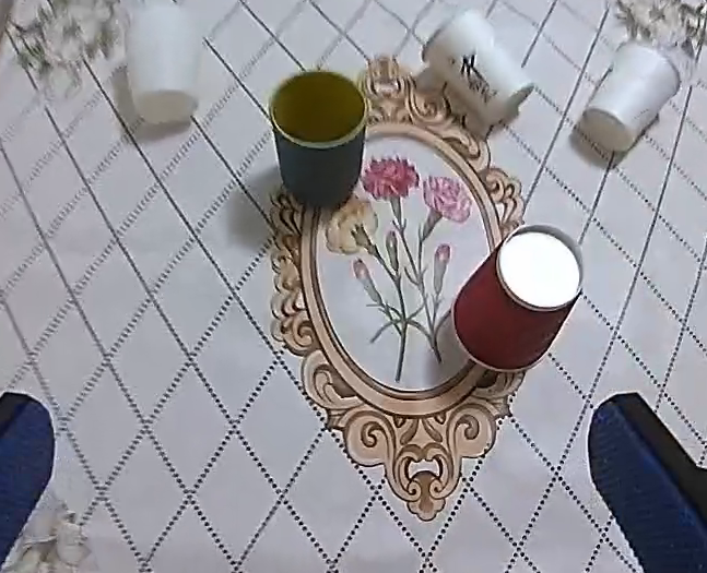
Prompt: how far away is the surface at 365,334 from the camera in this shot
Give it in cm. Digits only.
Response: 55.4

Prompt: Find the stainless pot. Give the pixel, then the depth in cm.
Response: can't see any stainless pot

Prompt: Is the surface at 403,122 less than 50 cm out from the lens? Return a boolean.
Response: false

